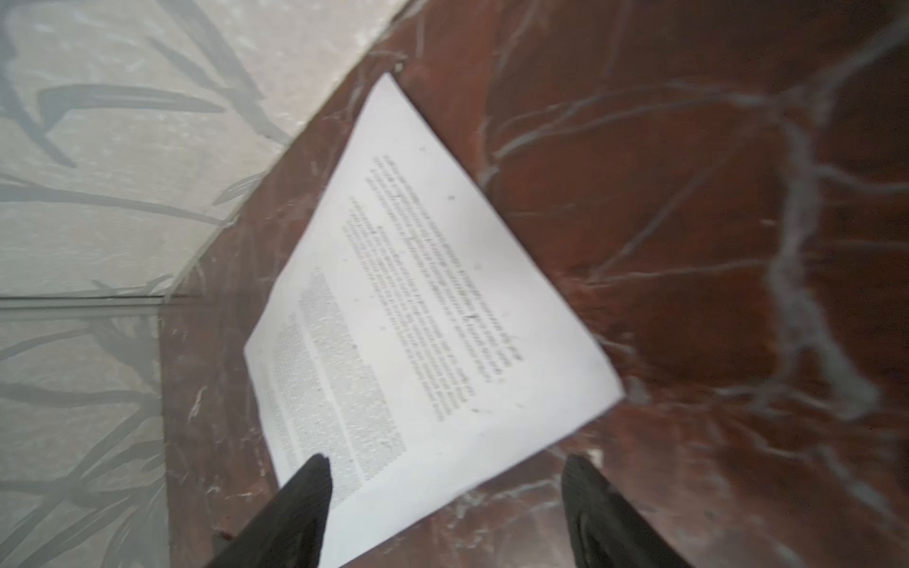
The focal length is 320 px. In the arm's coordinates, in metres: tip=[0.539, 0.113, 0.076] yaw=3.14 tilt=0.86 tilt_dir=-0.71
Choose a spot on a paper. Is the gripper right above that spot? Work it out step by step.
Paper: pixel (424, 361)
Spot straight below the gripper: (529, 415)
Error right in the image ~ -0.062 m
Error up in the image ~ 0.016 m
Image right, in the arm's axes = (cos(yaw), sin(yaw)) = (cos(3.14), sin(3.14)) = (-1.000, 0.002)
Image up, in the arm's axes = (-sin(yaw), cos(yaw)) = (-0.002, -1.000)
Move = error right * image right + error up * image up = -0.062 * (-1.000, 0.002) + 0.016 * (-0.002, -1.000) = (0.062, -0.016) m
Target = tip + move = (0.539, 0.113) + (0.062, -0.016) = (0.601, 0.097) m
Length of the move = sqrt(0.062**2 + (-0.016)**2) = 0.064 m
Lined up (within 0.02 m)? 0.064 >= 0.02, so no
